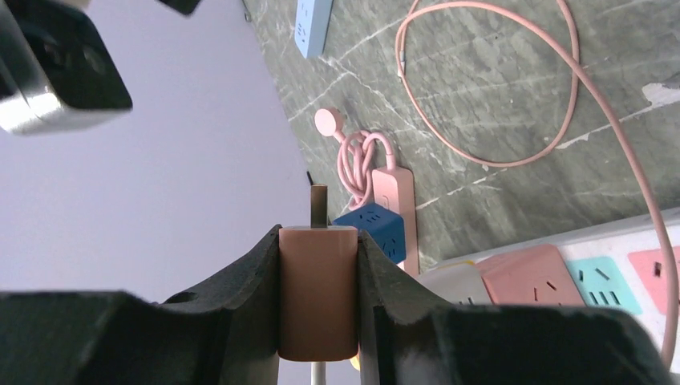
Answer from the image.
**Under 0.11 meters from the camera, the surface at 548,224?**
No

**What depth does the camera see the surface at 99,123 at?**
The picture puts the surface at 99,123 at a depth of 0.138 meters.

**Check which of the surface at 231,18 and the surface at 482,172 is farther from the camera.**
Seen from the camera, of the surface at 231,18 and the surface at 482,172 the further one is the surface at 231,18.

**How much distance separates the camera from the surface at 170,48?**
Looking through the camera, the surface at 170,48 is about 0.694 meters away.

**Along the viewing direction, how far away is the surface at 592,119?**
The camera is separated from the surface at 592,119 by 0.203 meters.

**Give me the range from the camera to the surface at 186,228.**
The surface at 186,228 has a depth from the camera of 0.621 meters.

